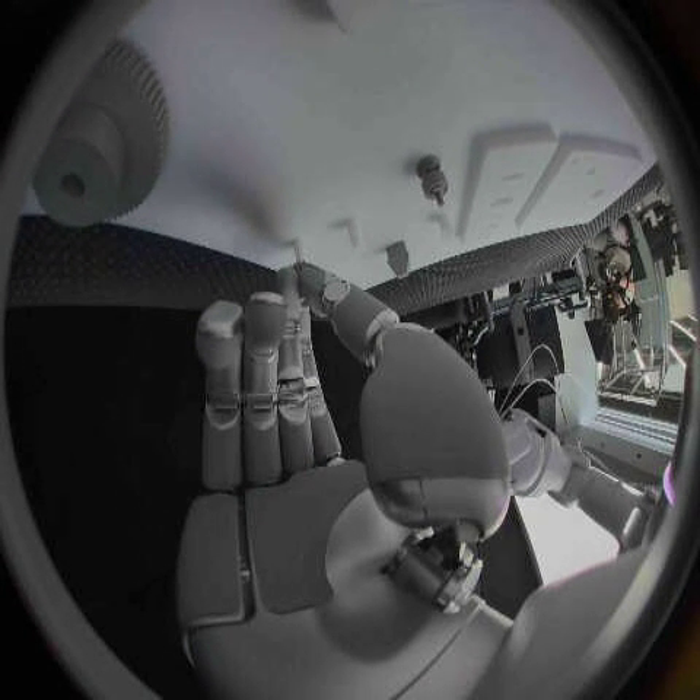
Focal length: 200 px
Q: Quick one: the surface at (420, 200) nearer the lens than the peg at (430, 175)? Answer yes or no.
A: no
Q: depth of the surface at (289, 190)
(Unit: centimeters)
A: It's about 8.6 cm away.
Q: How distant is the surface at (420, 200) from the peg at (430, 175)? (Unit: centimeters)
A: About 3.4 cm.
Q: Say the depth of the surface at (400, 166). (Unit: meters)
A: Around 0.084 m.
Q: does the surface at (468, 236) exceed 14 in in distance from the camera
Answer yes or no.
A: no
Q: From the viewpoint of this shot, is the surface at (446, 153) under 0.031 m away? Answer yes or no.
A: no
